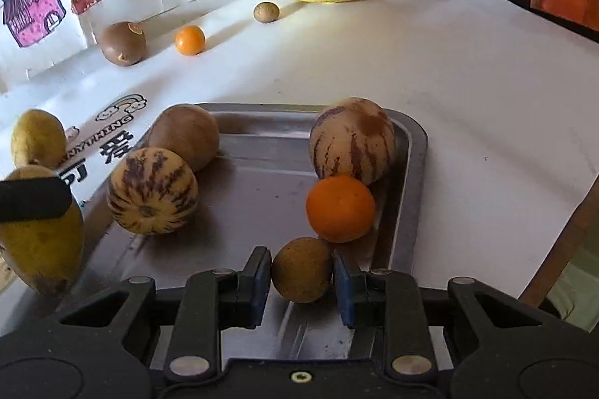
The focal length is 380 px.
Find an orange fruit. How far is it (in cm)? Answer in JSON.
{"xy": [341, 208], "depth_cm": 17.7}
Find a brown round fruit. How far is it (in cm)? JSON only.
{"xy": [301, 267], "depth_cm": 13.5}
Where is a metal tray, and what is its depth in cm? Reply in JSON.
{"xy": [256, 185], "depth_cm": 23.3}
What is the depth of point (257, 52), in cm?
37.1
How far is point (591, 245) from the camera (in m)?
0.406
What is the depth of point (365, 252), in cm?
18.2
